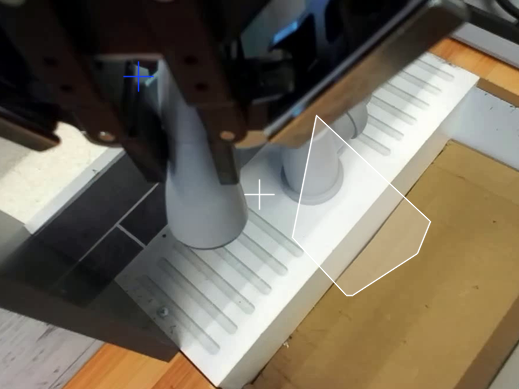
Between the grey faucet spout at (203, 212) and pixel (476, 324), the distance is 12.0 inches.
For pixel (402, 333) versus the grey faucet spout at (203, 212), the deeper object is pixel (402, 333).
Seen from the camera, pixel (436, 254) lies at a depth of 16.0 inches.
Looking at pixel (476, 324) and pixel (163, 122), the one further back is pixel (476, 324).
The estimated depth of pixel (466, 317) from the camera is 14.8 inches.
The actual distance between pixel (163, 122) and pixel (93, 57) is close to 2.5 inches.
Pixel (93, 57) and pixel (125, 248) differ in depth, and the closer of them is pixel (93, 57).
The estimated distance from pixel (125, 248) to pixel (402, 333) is 9.8 inches.
